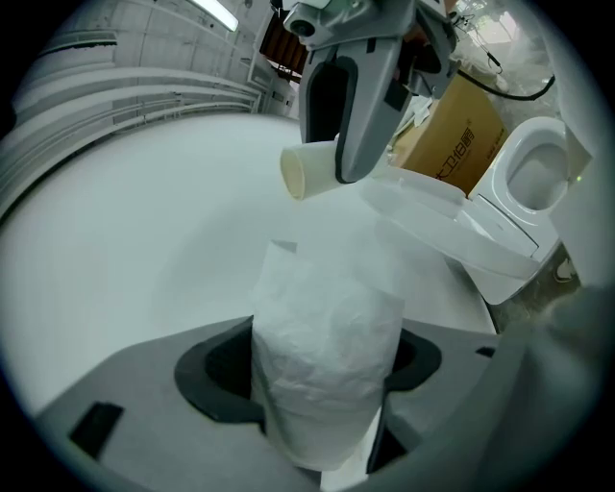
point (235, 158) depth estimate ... 0.509 m
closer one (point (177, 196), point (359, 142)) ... point (359, 142)
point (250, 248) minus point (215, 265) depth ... 0.043 m
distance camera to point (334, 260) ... 0.292 m
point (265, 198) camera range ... 0.364 m
